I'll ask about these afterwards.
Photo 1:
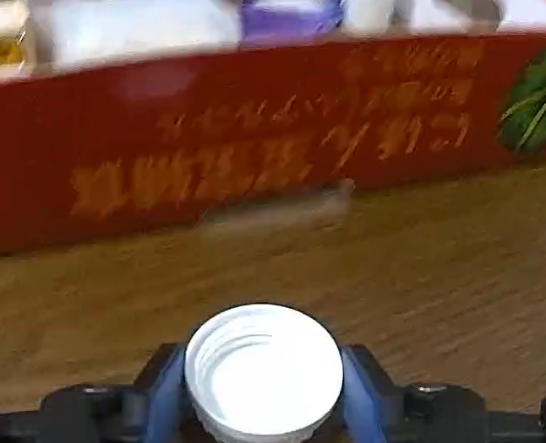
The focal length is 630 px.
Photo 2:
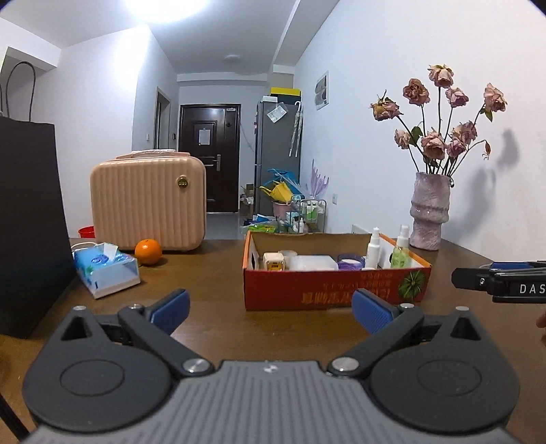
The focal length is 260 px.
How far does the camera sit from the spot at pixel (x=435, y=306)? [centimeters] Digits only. 38.6
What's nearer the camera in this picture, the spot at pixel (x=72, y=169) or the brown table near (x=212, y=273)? brown table near (x=212, y=273)
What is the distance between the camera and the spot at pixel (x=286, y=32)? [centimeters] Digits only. 237.0
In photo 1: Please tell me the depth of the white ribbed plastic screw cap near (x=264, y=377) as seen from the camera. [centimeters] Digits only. 15.0
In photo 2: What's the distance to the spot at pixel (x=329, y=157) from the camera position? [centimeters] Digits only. 220.5
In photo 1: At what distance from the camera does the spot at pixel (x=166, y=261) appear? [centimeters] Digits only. 21.6
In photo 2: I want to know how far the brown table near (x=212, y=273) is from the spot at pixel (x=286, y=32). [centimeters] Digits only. 304.1
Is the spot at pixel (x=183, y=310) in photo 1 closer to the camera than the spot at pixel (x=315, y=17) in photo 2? yes
